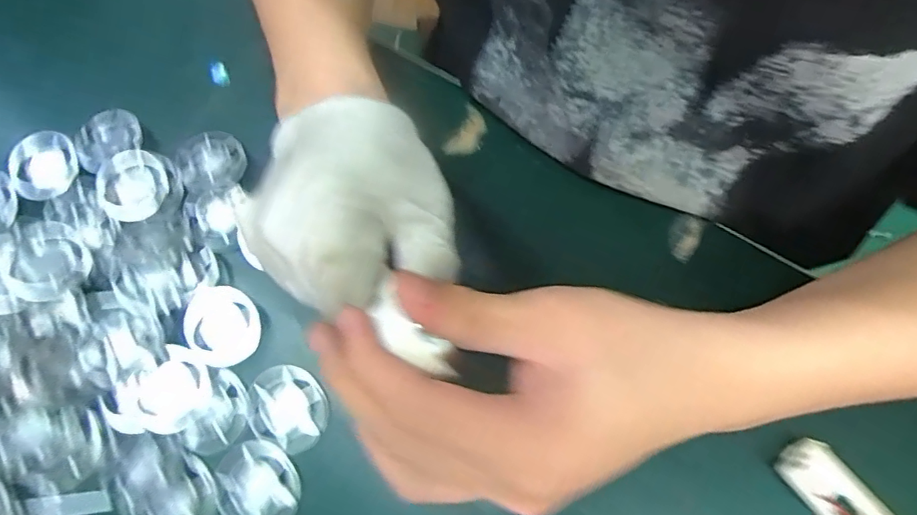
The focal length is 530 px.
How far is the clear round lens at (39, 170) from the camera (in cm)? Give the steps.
Opposite edges: (7, 166), (79, 166)
Physical size ~ 4.4 cm
Size in pixels = 79 - 7 = 72 px
Depth = focal length * physical size / size in pixels = 530 * 4.4 / 72 = 32.4 cm
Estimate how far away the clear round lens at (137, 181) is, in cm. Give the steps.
Opposite edges: (95, 184), (169, 184)
Physical size ~ 4.4 cm
Size in pixels = 169 - 95 = 74 px
Depth = focal length * physical size / size in pixels = 530 * 4.4 / 74 = 31.5 cm
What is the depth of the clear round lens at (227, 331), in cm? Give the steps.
Opposite edges: (222, 285), (222, 367)
Physical size ~ 4.5 cm
Size in pixels = 367 - 285 = 82 px
Depth = focal length * physical size / size in pixels = 530 * 4.5 / 82 = 29.1 cm
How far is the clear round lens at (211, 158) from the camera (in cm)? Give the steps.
Opposite edges: (174, 159), (247, 159)
Physical size ~ 4.5 cm
Size in pixels = 247 - 174 = 73 px
Depth = focal length * physical size / size in pixels = 530 * 4.5 / 73 = 32.7 cm
